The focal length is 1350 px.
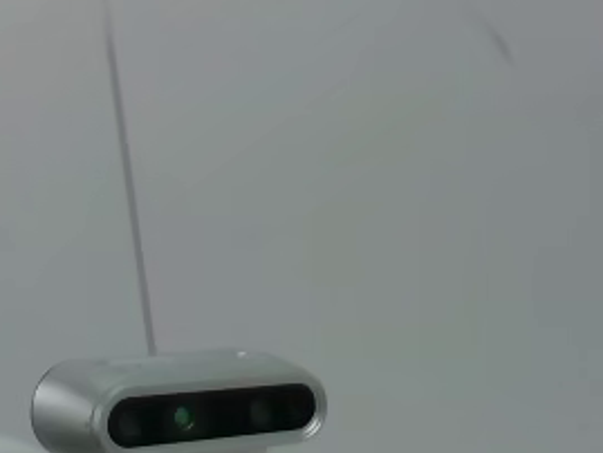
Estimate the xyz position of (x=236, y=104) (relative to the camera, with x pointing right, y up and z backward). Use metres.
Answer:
(-0.040, 0.076, -0.854)

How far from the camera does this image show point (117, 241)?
0.83 meters

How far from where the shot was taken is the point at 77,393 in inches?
16.80

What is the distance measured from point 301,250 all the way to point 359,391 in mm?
99

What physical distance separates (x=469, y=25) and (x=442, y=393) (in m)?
0.24

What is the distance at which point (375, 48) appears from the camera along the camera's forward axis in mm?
879

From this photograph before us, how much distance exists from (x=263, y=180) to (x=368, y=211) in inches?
2.83

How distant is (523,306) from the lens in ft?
2.94

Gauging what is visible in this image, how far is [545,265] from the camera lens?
0.90 meters

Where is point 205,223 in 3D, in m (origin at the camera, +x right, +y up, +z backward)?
(-0.060, 0.002, -0.845)

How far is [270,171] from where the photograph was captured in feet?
2.81

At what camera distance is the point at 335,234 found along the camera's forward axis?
86.6 centimetres

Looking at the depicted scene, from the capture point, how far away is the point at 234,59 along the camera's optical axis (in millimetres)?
854

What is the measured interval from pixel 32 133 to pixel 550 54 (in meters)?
0.34

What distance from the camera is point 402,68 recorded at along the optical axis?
88.3 cm

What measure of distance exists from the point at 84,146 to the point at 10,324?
0.379 feet

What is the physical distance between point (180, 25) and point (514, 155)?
9.22 inches

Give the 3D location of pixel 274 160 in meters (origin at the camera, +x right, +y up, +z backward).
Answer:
(-0.017, 0.042, -0.858)
